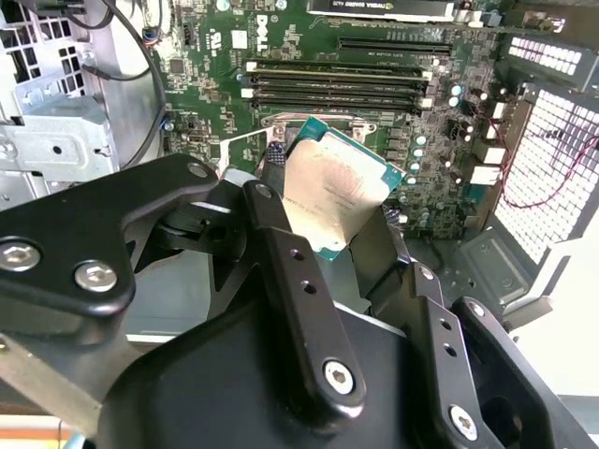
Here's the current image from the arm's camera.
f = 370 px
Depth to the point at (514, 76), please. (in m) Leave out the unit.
0.294
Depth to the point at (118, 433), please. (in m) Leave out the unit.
0.050
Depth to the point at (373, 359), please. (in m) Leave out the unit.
0.079
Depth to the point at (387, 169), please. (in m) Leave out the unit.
0.143
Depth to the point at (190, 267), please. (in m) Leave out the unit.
0.344
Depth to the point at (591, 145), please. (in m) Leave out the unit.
0.223
